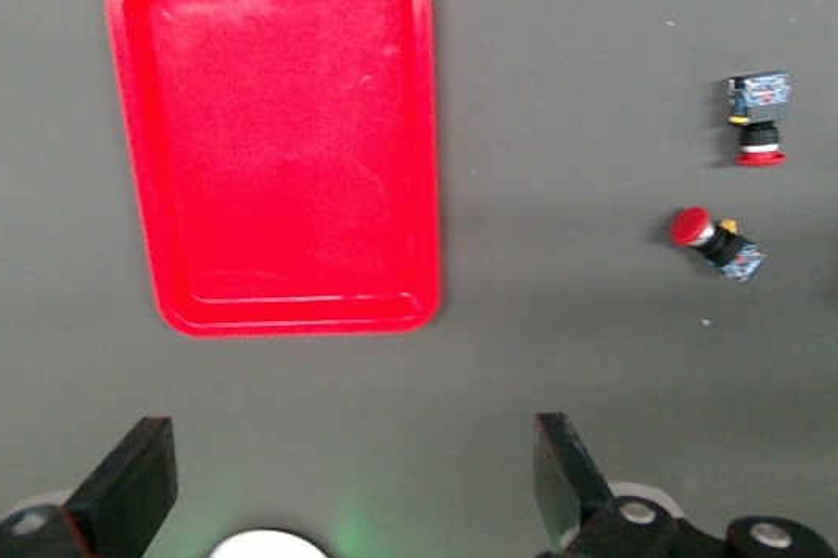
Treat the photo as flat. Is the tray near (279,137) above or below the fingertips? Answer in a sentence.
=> In the photo, the tray near (279,137) is above the fingertips.
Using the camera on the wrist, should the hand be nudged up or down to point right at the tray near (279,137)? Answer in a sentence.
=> Aiming the end effector at the tray requires, in the camera image, a move up.
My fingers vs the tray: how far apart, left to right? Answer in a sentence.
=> The TCP must translate sideways to align with the tray, by 9.5 cm left.
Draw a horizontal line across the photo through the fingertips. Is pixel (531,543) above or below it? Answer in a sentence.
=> In the photo, pixel (531,543) is below the fingertips.
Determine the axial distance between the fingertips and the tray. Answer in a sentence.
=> Depth-wise, along the approach, the tray lies in front of the fingers by 39.5 cm.
